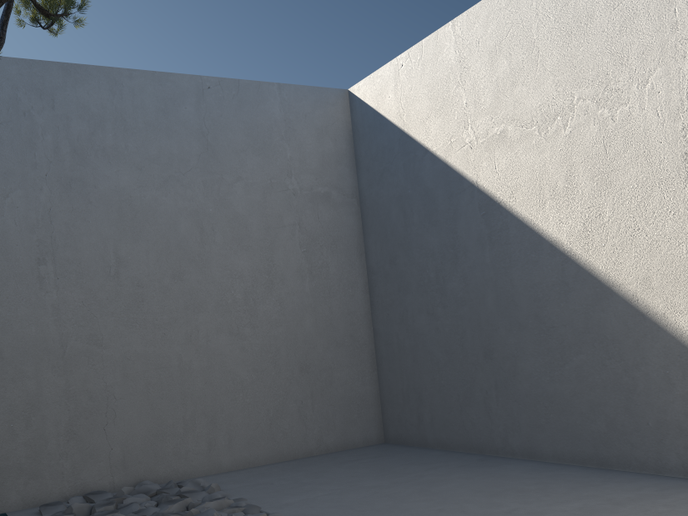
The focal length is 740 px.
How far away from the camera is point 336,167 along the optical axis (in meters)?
5.71

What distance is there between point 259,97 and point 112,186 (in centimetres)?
131

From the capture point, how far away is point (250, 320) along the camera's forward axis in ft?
16.9

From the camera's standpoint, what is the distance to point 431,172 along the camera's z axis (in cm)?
503

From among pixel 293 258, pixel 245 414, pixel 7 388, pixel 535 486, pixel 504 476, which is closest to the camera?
pixel 535 486

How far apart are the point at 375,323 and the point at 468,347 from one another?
1044 millimetres

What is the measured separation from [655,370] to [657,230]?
67 cm

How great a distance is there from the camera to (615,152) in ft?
12.5

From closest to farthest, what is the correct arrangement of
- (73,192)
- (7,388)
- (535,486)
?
(535,486)
(7,388)
(73,192)

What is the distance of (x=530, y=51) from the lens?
427cm

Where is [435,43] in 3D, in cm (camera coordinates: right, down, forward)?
(59, -139, 497)

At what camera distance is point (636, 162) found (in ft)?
12.1

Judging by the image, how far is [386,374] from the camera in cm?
552

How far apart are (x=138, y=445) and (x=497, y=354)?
2333 millimetres

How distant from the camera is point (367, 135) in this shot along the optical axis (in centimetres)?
567

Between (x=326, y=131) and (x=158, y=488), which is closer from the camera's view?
(x=158, y=488)

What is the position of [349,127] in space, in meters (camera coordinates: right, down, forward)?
(0.04, -1.01, 5.83)

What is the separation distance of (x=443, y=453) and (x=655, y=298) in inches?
71.7

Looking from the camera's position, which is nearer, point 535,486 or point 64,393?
point 535,486

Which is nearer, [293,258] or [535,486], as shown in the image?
[535,486]

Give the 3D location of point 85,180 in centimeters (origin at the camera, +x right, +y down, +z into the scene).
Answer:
(-165, -50, 470)

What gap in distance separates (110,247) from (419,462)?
2399mm

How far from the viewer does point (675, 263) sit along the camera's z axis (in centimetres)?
352
